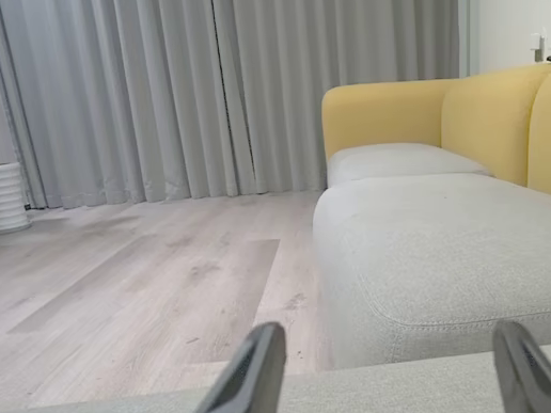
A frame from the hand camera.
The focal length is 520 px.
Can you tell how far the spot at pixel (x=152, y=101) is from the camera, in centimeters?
378.9 cm
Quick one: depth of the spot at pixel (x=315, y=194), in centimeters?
354.7 cm
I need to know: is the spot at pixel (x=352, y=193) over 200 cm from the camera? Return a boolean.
False
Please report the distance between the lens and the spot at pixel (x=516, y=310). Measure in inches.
22.0 in
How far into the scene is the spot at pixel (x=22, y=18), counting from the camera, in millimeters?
3783 mm
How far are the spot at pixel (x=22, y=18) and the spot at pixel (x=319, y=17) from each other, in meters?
1.841 m
